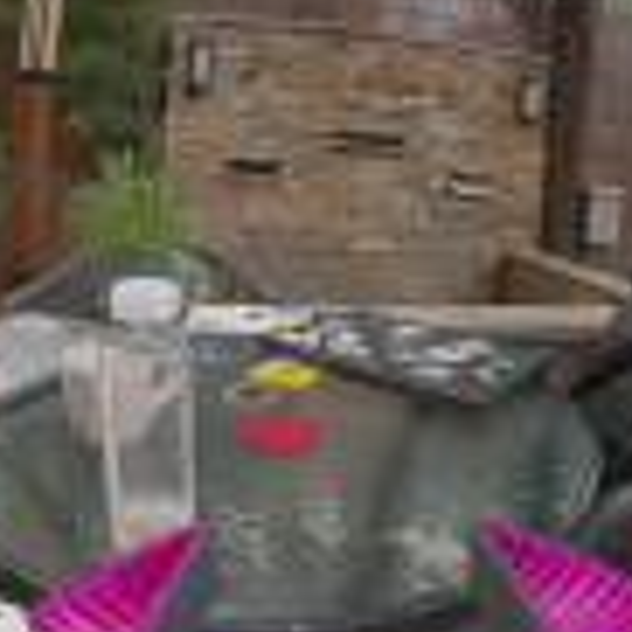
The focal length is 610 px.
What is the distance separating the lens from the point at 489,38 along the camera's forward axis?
141.75 inches

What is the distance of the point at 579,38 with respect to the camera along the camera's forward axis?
3.465m

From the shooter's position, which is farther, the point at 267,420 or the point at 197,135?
the point at 197,135

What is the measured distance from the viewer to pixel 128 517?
351mm

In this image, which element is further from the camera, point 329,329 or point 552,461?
point 329,329

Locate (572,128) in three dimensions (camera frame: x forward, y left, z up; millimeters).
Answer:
(3673, -1713, 1249)

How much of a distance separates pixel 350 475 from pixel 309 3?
11.394 feet

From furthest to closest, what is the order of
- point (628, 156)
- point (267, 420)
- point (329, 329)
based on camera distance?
point (628, 156)
point (329, 329)
point (267, 420)

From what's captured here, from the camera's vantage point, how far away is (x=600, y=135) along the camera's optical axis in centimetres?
390.0

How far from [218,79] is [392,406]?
10.096ft

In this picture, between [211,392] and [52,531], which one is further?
[211,392]

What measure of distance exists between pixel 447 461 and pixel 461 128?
3.454m

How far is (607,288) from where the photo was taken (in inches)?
109.61

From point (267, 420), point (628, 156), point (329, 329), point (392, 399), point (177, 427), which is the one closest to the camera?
point (177, 427)

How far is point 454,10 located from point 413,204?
133.2cm

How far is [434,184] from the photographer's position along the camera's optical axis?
145.84 inches

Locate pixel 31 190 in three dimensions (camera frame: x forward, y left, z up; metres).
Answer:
(2.612, 1.358, 0.575)

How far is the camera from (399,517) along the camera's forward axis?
18.11 inches

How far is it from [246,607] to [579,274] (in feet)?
10.468

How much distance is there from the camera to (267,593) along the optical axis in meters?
0.363

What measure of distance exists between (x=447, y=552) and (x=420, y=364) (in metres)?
0.384

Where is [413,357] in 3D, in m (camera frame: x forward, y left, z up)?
(0.798, -0.128, -0.056)

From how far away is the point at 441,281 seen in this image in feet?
12.721
